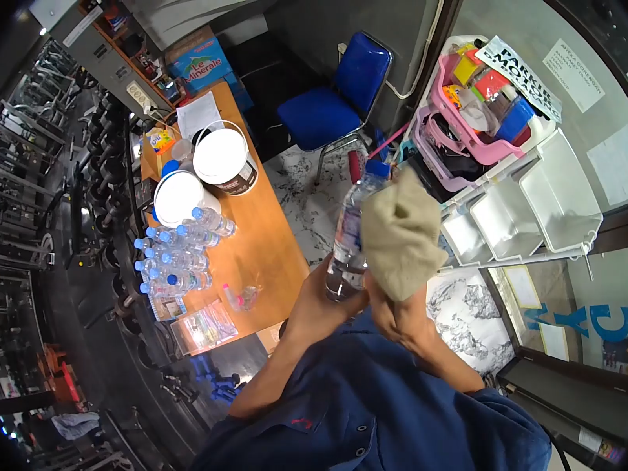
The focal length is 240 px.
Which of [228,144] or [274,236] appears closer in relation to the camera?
[228,144]

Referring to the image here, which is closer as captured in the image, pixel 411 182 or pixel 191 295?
pixel 411 182

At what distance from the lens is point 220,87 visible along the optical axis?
1060 mm

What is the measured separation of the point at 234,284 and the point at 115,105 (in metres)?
1.451

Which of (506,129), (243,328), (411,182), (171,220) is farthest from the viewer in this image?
(243,328)

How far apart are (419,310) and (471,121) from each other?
25.14 inches

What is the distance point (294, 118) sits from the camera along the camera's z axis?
1.291 m

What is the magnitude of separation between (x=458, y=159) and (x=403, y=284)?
886 millimetres

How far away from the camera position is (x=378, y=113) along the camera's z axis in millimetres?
1475

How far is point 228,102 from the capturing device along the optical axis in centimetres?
104.3

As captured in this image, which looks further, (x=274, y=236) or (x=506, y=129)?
(x=274, y=236)

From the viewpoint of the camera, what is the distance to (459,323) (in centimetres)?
151.5

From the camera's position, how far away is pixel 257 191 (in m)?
0.913

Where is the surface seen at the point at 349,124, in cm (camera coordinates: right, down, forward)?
(20.8, -66.6, 133.1)

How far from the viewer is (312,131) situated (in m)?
1.313

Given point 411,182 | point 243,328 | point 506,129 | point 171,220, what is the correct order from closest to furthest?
point 411,182
point 506,129
point 171,220
point 243,328

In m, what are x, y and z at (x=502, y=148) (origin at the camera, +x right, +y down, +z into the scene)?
(0.531, -0.250, 0.498)

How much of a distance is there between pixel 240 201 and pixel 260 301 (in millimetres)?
387

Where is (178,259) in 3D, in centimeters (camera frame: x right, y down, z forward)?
(-45.9, 8.0, 72.6)

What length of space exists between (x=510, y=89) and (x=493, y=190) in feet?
1.975

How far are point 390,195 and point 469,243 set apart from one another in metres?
1.261

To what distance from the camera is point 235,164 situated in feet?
2.445

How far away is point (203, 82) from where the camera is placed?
1.398m
